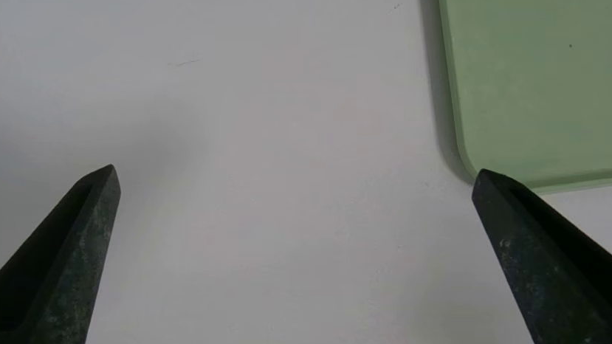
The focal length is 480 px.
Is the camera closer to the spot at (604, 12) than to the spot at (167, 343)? no
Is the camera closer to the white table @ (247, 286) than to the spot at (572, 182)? yes
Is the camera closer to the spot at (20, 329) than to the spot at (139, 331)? yes
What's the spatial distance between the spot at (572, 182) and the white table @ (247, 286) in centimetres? The 3D distance between the spot at (572, 182) and the white table @ (247, 286) comes to 20.2 centimeters.
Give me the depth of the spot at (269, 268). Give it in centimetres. The z-distance from the camera to the spot at (269, 268) is 25.5 centimeters.
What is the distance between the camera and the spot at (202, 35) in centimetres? The distance from the camera to the spot at (202, 35) comes out to 26.1 centimeters.
